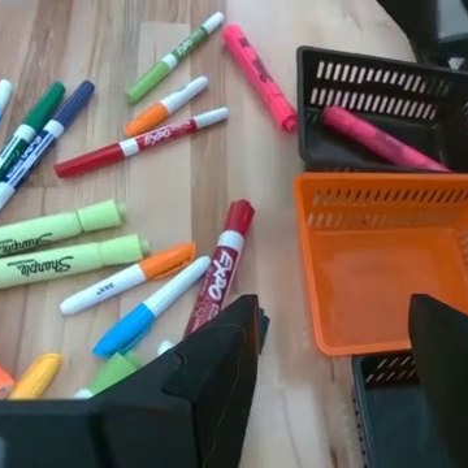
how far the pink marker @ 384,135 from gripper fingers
approximately 0.265 m
